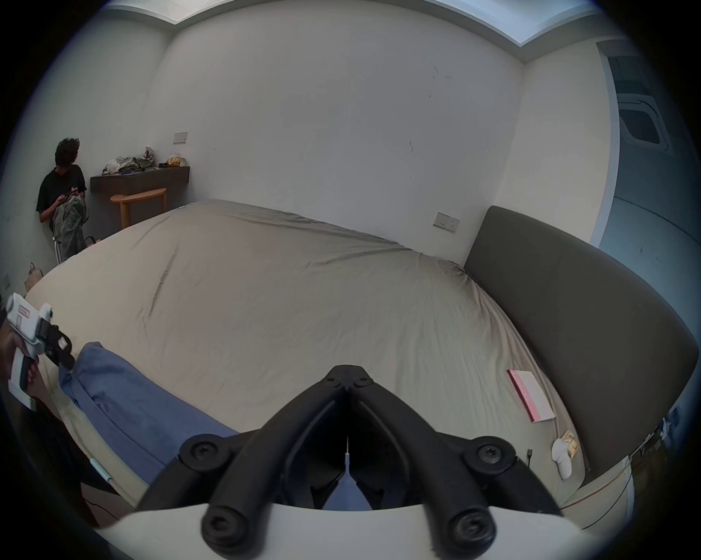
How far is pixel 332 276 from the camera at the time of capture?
2.449 feet

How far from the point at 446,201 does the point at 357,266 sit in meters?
0.827

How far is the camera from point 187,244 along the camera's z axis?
2.167ft

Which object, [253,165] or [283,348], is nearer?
[283,348]

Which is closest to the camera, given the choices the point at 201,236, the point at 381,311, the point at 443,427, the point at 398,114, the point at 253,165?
the point at 443,427

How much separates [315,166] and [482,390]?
1.392 metres

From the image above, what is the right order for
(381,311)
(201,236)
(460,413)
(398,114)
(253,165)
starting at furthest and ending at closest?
(253,165)
(398,114)
(201,236)
(381,311)
(460,413)

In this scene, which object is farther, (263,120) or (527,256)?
(263,120)

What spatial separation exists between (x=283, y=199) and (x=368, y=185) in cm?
58.1

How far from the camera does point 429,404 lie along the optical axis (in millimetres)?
376

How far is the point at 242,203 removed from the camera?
131.2 centimetres

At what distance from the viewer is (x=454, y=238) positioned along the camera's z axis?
4.337 ft

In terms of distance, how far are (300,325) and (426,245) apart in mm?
1145

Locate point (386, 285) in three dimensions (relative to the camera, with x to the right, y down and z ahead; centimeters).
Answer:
(14.0, 2.1, 79.6)

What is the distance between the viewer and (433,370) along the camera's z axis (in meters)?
0.467

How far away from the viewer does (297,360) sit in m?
0.404

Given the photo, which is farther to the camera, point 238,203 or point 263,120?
point 238,203

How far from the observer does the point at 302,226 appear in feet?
3.767

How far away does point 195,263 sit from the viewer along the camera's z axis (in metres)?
0.570

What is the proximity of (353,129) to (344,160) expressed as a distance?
0.209 m

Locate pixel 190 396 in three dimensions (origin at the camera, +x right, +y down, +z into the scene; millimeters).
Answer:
(-279, 203, 252)

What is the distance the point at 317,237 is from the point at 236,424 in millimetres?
943

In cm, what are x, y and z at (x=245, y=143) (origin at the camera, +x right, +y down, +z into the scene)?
(-72.3, -94.5, 110.7)
